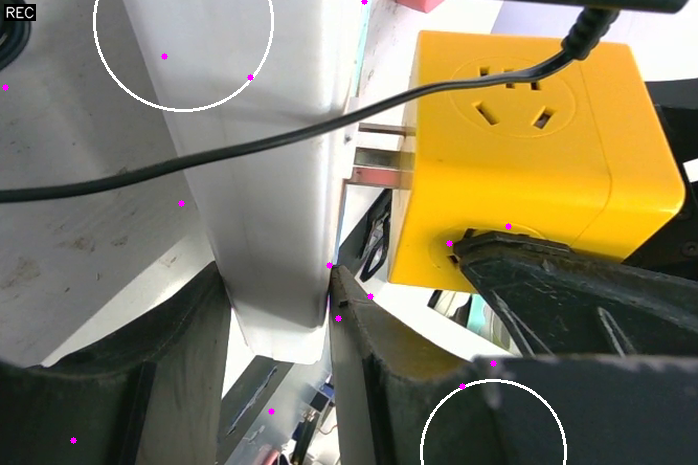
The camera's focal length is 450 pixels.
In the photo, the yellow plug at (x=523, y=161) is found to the right of the gripper.
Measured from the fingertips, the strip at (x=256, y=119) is 0.086 m away.
